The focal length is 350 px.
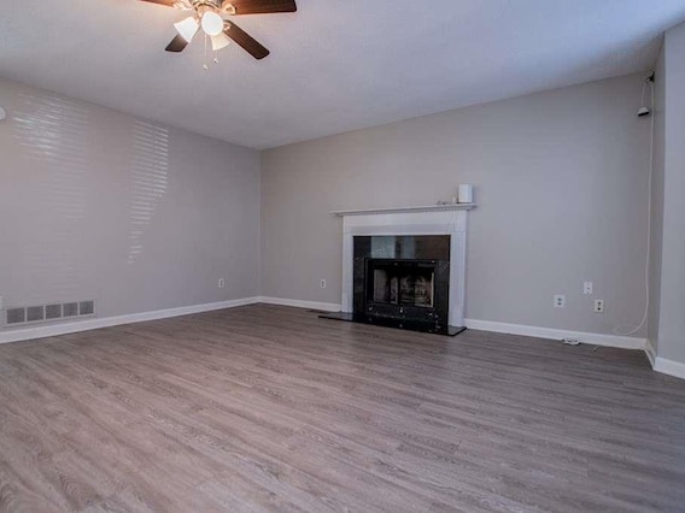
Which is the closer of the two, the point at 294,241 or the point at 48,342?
the point at 48,342

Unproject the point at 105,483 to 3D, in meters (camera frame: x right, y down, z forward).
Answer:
(-0.87, 0.83, 1.29)

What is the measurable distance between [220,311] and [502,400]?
3.82m

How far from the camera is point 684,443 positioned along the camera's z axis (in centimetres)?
161

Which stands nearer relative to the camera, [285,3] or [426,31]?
[285,3]

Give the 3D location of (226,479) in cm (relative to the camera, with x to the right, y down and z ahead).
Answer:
(-44, 84, 132)

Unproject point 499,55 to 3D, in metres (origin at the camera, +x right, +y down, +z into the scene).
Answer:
(1.24, -1.59, 2.82)

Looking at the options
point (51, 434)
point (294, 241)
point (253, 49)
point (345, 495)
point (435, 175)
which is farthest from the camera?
point (294, 241)

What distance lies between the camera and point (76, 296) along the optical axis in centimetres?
363

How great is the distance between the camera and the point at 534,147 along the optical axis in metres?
3.53

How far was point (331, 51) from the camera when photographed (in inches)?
107

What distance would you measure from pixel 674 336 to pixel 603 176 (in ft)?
4.87

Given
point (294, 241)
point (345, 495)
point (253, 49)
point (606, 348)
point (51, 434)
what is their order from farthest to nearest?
1. point (294, 241)
2. point (606, 348)
3. point (253, 49)
4. point (51, 434)
5. point (345, 495)

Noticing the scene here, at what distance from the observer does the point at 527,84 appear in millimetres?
3345

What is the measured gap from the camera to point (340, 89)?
3416 millimetres

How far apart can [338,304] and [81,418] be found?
10.9ft

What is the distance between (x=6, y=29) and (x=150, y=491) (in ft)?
10.4

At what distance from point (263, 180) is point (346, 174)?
1557 millimetres

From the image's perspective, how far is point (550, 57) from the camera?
9.34ft

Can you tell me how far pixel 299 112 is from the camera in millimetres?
4017

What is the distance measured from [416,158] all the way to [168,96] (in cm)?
276

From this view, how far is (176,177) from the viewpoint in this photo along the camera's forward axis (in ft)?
14.8
